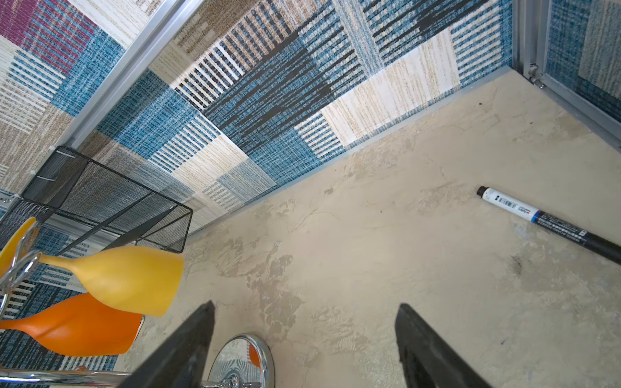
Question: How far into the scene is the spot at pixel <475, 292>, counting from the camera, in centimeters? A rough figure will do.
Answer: 29

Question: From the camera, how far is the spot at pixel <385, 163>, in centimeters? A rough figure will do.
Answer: 46

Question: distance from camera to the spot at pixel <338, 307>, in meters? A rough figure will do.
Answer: 0.37

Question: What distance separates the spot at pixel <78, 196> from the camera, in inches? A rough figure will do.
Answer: 25

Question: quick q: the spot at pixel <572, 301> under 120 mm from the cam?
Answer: no

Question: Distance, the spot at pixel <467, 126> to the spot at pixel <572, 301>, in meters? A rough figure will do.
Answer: 0.26

